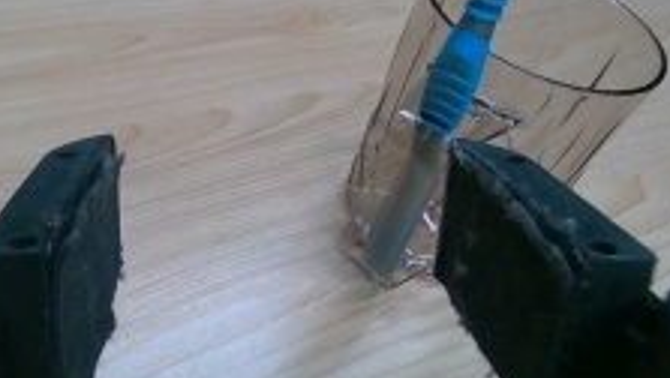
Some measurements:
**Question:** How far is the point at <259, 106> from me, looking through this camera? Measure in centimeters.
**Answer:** 30.5 cm

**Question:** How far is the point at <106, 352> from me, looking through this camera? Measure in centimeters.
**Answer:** 20.2 cm

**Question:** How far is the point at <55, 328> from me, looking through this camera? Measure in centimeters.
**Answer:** 6.9 cm

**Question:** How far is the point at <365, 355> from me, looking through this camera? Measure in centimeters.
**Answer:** 23.4 cm

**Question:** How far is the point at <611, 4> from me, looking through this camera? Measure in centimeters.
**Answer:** 23.9 cm

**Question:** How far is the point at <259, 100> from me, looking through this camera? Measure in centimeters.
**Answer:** 30.7 cm

